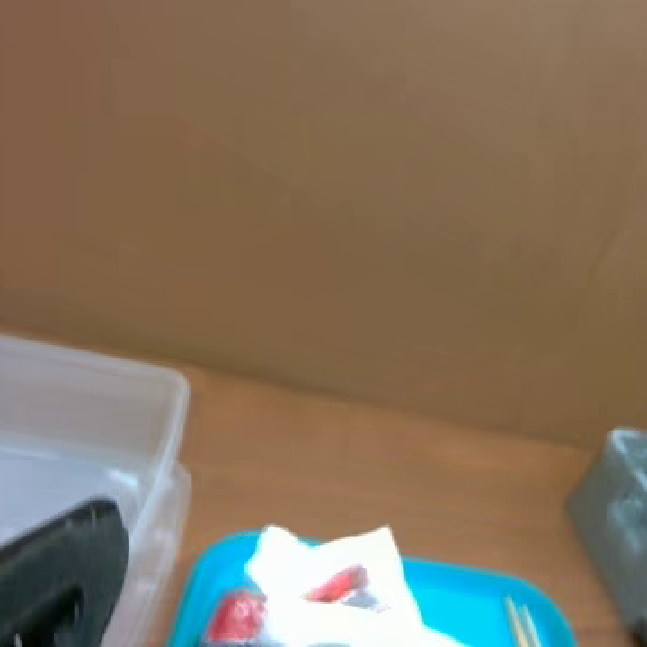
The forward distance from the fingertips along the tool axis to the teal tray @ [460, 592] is 27.4 centimeters.
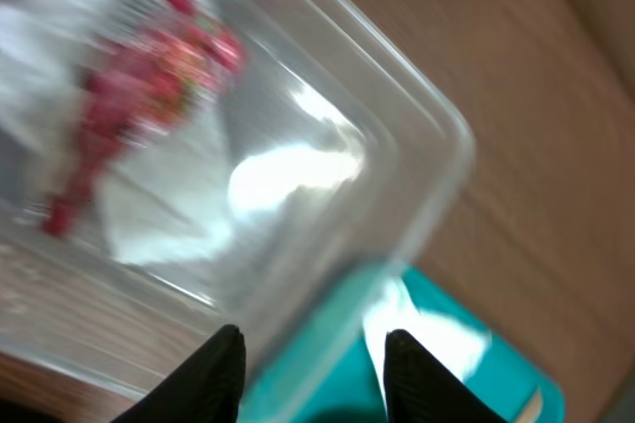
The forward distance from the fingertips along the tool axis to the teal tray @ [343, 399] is 15.2 centimeters.
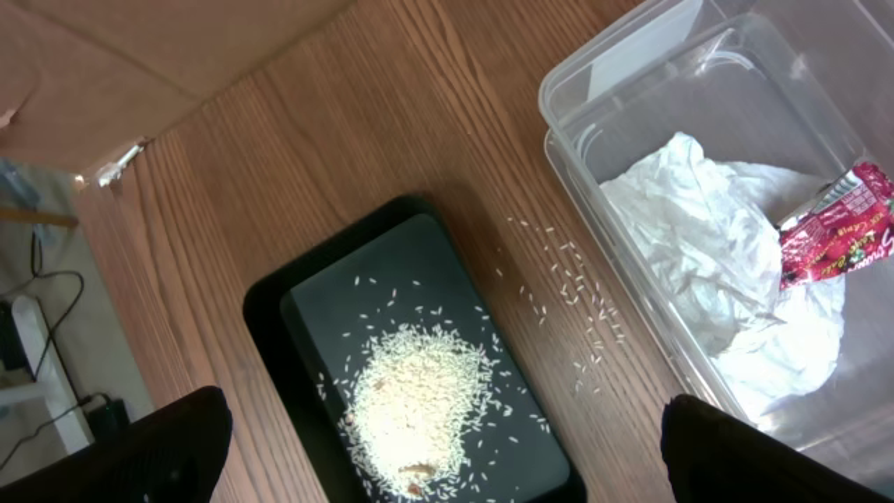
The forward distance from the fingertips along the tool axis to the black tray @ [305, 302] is 27.7 centimeters.
